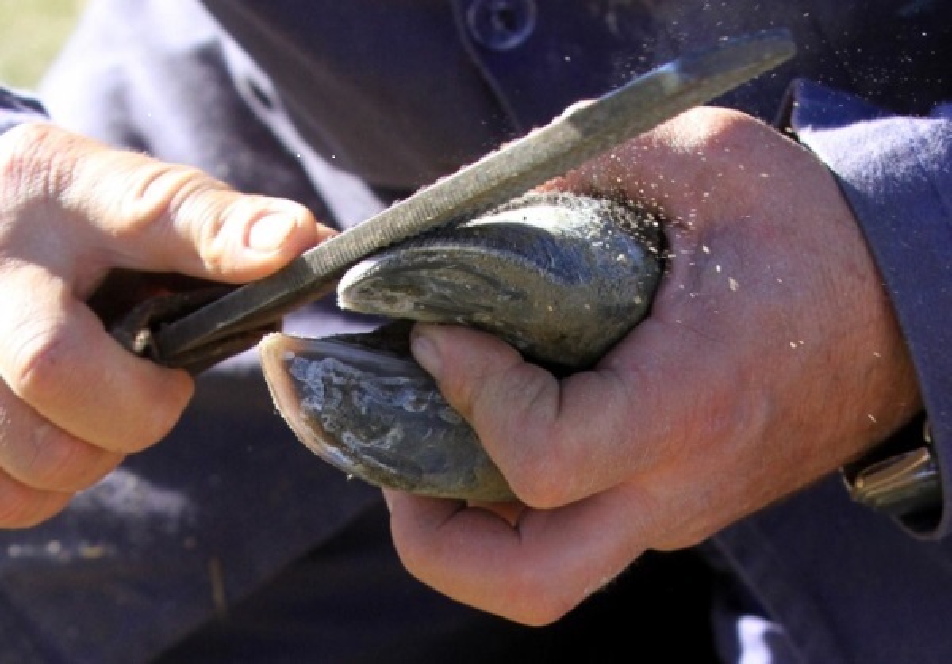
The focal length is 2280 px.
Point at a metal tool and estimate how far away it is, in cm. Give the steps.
Location: (462, 197)
Edges: (143, 354), (786, 30)
Size in pixels = √((786 − 143)² + (354 − 30)²) = 720 px
Actual size ≈ 20.0 cm
Depth = focal length × actual size / size in pixels = 2280 × 20.0 / 720 = 63.3 cm
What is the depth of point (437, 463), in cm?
68.2
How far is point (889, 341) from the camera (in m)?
0.724
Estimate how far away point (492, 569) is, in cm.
69.4
